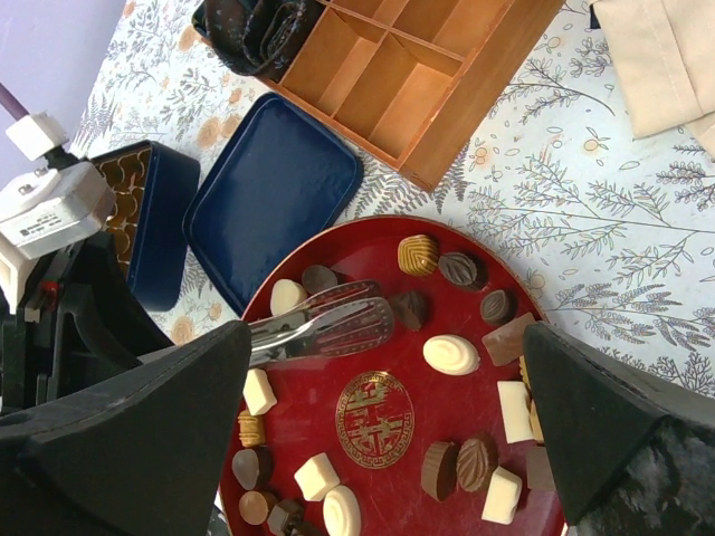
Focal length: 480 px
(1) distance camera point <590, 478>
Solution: about 9.8 cm
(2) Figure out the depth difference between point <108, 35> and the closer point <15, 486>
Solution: about 79.1 cm
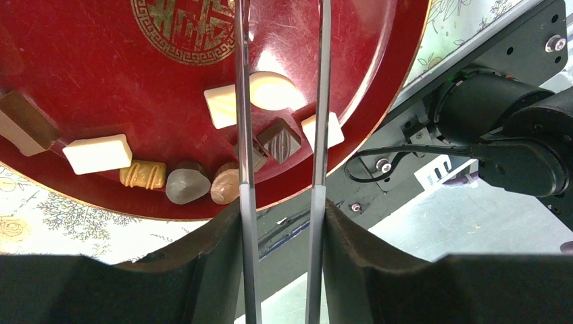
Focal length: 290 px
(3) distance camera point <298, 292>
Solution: about 34.9 cm
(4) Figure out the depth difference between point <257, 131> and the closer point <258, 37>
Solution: about 3.5 cm
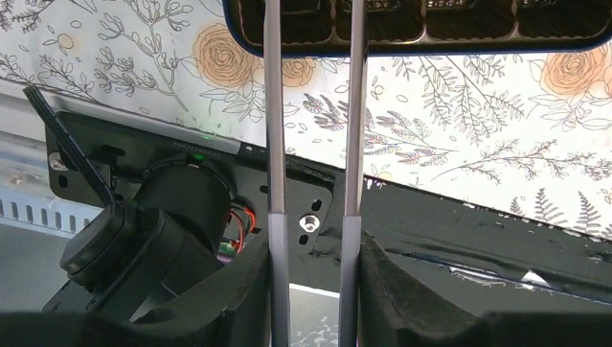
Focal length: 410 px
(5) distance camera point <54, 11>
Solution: about 24.7 cm
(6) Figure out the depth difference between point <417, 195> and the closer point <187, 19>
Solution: about 5.9 cm
